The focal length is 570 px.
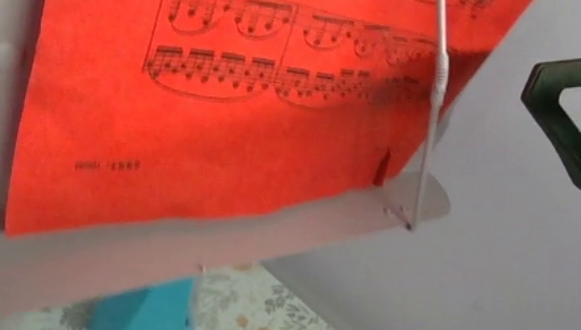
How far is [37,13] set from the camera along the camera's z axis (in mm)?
136

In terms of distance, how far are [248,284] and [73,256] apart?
71.9 centimetres

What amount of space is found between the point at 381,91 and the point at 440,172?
0.574 meters

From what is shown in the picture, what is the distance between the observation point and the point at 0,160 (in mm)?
152

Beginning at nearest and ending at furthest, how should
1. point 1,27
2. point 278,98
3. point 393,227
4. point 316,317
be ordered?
point 1,27 → point 278,98 → point 393,227 → point 316,317

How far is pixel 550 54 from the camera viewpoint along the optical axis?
2.180ft

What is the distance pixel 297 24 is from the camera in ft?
0.598

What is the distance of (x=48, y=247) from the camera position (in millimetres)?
160

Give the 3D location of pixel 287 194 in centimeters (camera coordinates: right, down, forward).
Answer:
(-0.1, 1.2, 22.5)

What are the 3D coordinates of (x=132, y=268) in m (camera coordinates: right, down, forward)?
(-0.046, 0.030, 0.168)

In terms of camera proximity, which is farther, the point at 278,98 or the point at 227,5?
the point at 278,98

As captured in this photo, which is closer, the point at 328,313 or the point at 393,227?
the point at 393,227

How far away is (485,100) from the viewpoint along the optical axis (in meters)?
0.721

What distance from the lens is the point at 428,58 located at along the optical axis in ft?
0.799

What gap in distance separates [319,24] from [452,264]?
0.682 meters

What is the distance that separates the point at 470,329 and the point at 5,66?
0.796 metres

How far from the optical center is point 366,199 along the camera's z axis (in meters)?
0.265

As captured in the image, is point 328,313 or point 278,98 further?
point 328,313

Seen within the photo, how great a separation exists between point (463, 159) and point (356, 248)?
0.227 m

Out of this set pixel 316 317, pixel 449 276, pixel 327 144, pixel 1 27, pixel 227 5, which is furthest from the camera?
pixel 316 317

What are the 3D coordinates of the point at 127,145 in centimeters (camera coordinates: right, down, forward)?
(-4.6, -0.5, 16.4)

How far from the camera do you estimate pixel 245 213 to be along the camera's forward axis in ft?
0.691

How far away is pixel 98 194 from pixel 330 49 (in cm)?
9.0
